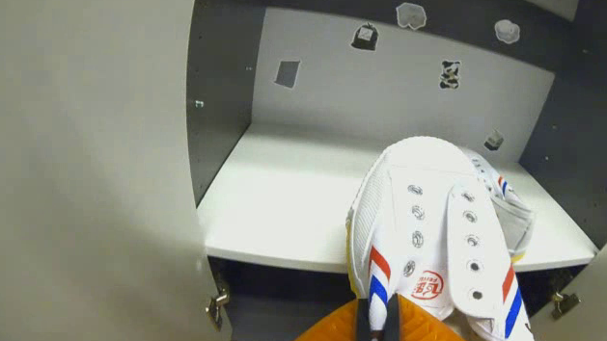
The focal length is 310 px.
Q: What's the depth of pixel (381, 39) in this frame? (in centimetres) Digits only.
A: 49
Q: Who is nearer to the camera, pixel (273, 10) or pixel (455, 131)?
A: pixel (273, 10)
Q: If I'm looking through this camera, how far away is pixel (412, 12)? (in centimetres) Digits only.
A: 45
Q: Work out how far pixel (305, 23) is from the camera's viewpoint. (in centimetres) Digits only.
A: 48
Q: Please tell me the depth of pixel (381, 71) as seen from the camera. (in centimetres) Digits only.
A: 52
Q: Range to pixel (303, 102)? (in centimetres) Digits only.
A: 57
